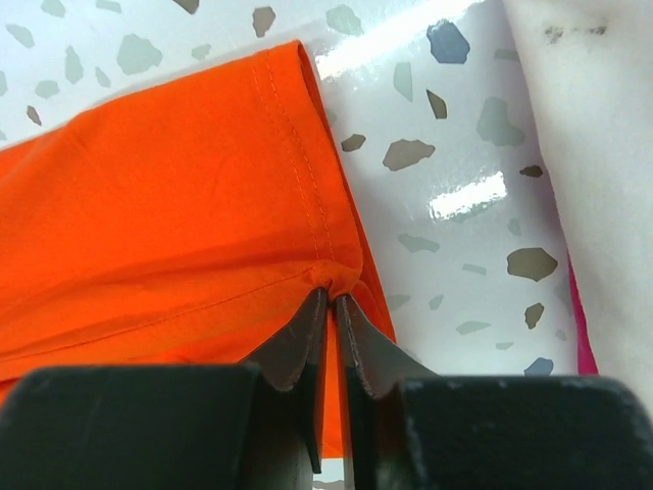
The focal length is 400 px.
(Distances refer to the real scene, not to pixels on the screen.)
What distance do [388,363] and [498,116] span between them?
119 mm

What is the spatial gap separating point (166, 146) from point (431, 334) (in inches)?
5.76

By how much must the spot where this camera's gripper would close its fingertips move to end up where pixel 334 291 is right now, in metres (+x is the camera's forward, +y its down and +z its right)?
(0.018, -0.001, 0.001)

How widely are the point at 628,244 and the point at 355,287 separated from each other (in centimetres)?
9.8

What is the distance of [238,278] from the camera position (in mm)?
179

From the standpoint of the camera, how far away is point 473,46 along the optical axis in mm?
148

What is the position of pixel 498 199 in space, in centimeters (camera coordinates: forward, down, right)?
(16.7, -2.2, 6.9)

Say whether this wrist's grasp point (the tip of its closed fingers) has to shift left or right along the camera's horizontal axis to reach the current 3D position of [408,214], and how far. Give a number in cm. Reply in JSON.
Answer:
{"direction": "right", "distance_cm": 3.3}

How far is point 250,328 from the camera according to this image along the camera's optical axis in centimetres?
18.5

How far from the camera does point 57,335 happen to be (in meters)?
0.196

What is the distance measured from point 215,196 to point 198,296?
0.152 ft

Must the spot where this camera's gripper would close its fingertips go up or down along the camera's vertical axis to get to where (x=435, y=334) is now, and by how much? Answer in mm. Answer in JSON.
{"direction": "down", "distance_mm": 22}

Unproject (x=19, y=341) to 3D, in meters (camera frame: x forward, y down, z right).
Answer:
(0.199, 0.045, -0.158)

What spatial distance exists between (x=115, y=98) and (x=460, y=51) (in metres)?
0.144

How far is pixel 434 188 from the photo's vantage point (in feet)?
0.554

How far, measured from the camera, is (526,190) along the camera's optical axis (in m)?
0.164

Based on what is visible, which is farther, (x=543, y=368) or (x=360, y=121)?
(x=543, y=368)

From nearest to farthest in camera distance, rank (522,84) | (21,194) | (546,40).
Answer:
1. (546,40)
2. (522,84)
3. (21,194)

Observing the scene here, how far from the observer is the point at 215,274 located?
0.182 m

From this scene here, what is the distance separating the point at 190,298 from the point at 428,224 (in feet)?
0.368

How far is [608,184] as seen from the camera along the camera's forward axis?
117 millimetres

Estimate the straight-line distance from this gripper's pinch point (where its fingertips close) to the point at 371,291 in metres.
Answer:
0.037

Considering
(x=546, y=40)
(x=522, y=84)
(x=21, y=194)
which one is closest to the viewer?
(x=546, y=40)

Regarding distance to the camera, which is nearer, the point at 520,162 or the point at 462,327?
the point at 520,162

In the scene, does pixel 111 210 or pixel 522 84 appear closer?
pixel 522 84

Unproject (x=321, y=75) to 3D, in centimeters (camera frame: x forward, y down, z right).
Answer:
(15.8, -7.0, -0.5)

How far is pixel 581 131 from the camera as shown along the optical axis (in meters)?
0.115
